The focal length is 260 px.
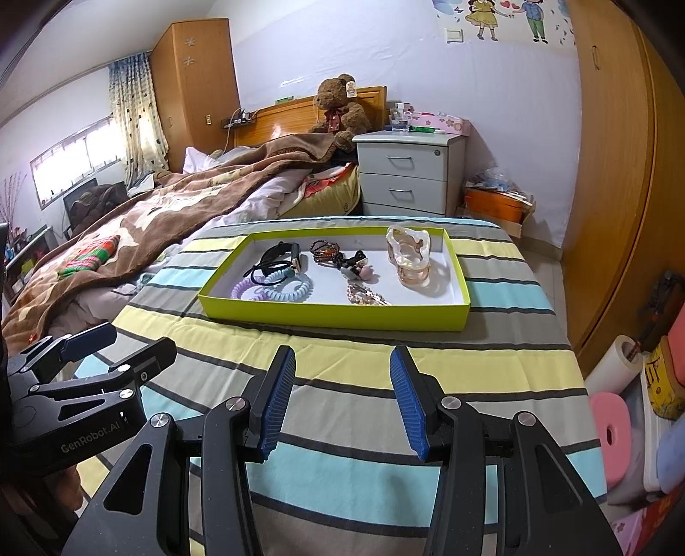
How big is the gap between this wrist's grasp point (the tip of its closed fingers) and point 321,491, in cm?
9.6

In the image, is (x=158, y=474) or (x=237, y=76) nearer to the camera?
(x=158, y=474)

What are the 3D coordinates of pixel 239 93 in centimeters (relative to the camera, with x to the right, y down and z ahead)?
(-91.3, -173.8, 176.4)

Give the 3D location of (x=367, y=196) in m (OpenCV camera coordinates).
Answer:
(0.117, -0.401, 1.119)

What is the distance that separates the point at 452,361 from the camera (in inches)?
7.93

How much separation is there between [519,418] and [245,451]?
86 mm

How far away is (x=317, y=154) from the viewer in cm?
109.9

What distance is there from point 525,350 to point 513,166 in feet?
4.173

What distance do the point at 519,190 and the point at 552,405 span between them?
1.302m

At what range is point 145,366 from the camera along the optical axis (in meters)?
0.110

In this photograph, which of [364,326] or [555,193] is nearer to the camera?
[364,326]

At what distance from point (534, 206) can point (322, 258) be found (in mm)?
1096

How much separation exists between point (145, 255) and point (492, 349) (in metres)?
0.773

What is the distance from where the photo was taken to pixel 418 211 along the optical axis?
102.6 cm

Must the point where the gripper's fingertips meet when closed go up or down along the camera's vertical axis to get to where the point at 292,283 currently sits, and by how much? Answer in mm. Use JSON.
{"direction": "up", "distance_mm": 41}

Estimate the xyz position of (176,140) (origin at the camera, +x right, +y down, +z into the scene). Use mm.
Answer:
(-1526, -1366, 1807)

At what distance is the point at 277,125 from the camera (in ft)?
5.422

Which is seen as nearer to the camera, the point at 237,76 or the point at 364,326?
the point at 364,326

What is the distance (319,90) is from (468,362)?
1.400 metres

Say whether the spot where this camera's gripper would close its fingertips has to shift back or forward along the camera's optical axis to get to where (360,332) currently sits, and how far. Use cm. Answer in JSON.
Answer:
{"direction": "forward", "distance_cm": 11.2}

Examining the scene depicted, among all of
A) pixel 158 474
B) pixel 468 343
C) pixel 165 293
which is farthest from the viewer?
pixel 165 293

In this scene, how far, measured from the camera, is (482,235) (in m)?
0.360

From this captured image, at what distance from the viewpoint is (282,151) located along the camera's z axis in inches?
43.52

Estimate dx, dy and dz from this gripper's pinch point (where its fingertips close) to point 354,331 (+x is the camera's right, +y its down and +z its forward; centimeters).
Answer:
(1.1, 0.4, 11.4)

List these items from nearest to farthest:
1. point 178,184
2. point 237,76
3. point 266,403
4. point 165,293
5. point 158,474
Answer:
point 158,474, point 266,403, point 165,293, point 178,184, point 237,76

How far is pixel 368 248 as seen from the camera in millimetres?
353

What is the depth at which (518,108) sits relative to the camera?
0.831m
